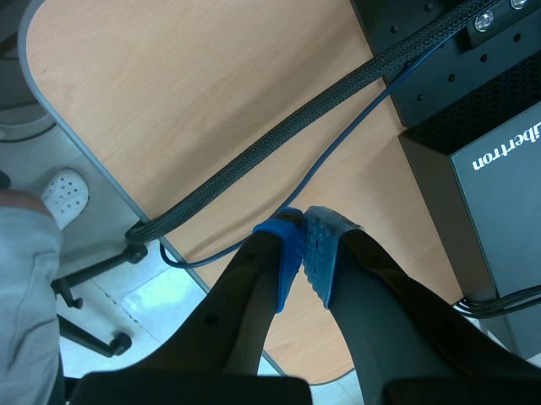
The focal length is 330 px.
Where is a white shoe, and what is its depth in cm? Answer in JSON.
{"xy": [64, 197], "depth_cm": 90.5}
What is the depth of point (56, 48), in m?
0.24
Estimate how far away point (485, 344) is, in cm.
6.2
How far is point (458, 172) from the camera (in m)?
0.23
